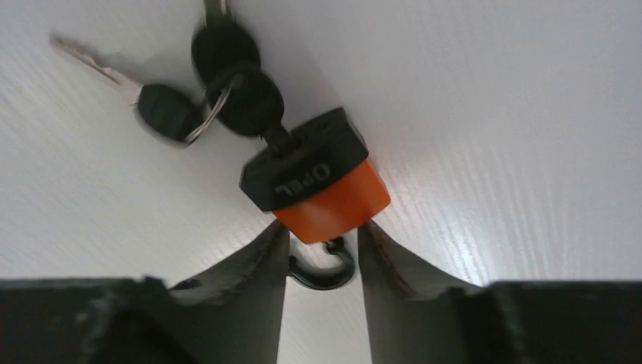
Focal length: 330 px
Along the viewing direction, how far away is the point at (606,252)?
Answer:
17.7 cm
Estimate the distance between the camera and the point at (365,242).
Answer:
11.6 cm
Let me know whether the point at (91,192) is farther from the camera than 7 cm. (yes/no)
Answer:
yes
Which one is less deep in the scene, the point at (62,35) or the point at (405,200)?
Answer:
the point at (62,35)
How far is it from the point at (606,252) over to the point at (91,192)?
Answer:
26.0 cm
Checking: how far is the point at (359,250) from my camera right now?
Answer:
13.8 cm
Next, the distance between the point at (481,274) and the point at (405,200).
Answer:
7.3 cm
